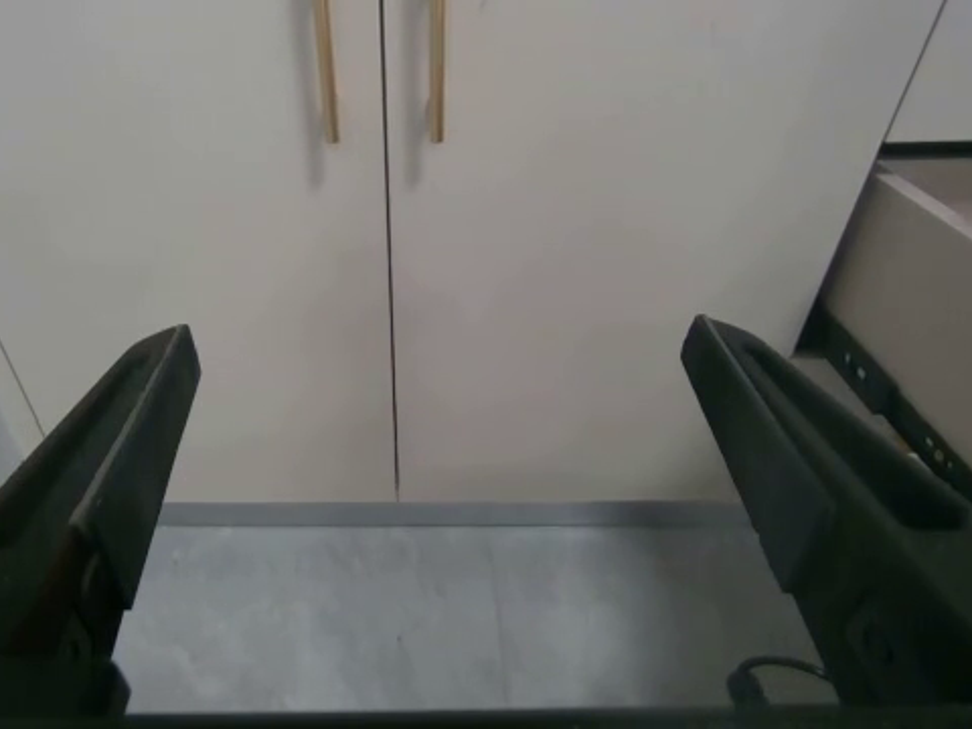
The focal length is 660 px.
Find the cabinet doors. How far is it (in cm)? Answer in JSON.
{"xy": [557, 244], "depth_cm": 58.6}
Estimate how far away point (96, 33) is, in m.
0.486
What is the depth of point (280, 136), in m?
0.531
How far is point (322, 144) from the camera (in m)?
0.535
